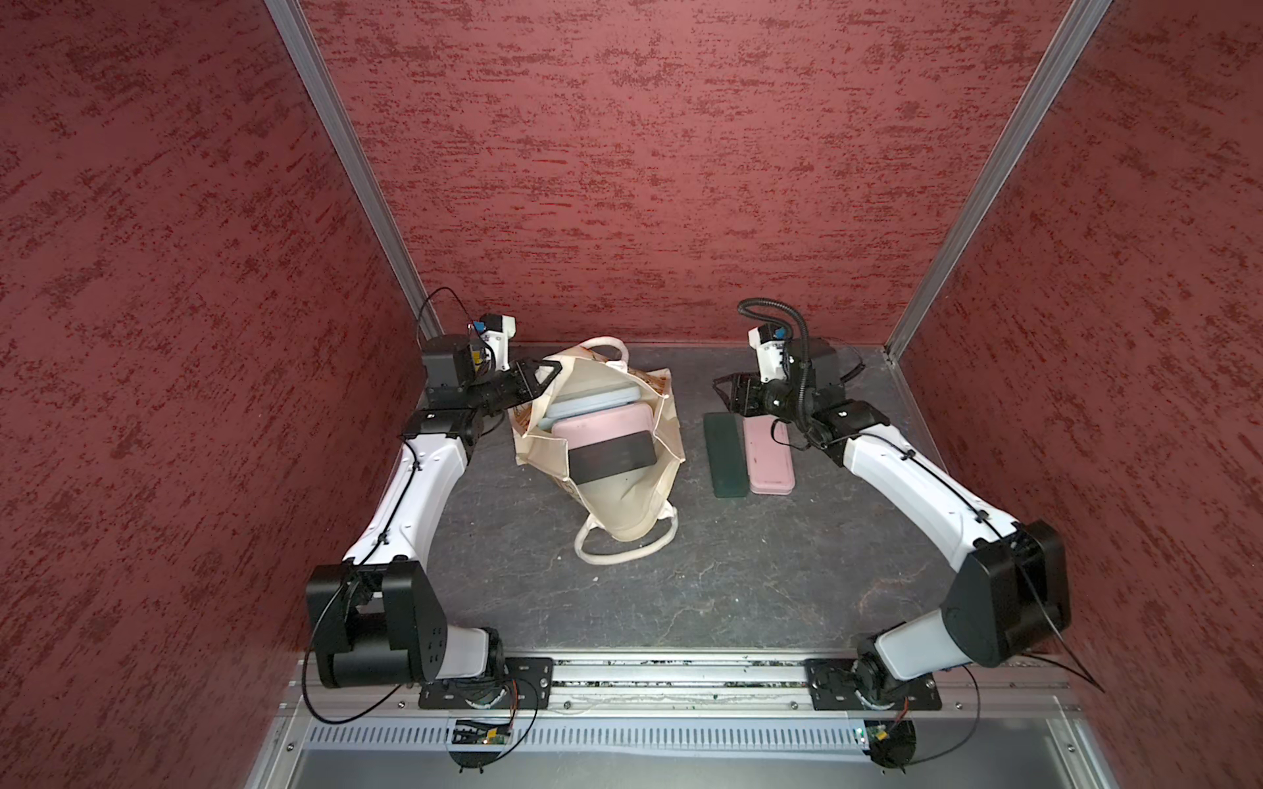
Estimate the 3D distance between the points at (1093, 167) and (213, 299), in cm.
126.1
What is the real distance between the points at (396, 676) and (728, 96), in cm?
91.5
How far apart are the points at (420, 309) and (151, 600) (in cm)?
74.4
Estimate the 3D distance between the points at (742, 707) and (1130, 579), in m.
0.58
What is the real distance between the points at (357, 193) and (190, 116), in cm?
33.7
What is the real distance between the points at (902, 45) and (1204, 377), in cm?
62.0
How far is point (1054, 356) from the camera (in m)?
0.79
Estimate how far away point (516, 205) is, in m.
0.96
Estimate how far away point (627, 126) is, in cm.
83.9
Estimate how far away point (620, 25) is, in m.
0.72
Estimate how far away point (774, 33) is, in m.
0.73
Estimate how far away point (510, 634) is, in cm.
81.3
